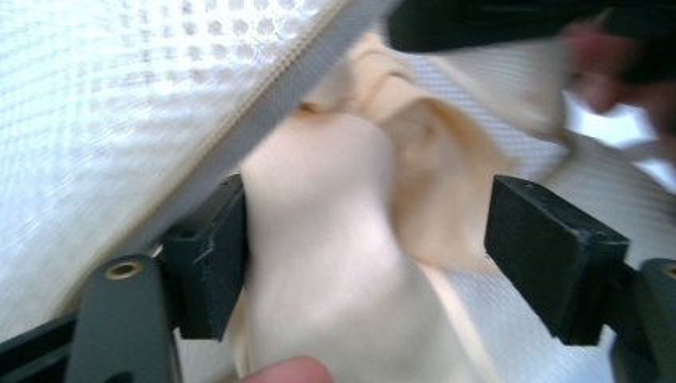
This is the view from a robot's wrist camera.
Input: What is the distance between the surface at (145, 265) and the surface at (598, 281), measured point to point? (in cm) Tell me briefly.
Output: 9.2 centimetres or so.
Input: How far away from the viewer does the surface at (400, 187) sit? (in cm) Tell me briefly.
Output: Close to 18.8 centimetres.
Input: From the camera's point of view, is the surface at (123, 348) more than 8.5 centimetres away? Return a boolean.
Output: False
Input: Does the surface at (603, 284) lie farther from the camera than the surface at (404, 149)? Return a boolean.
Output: False
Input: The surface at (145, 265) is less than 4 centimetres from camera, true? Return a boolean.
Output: False
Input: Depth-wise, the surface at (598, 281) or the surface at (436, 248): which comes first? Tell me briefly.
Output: the surface at (598, 281)
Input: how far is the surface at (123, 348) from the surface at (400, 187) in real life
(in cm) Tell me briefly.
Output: My estimate is 15.4 centimetres.
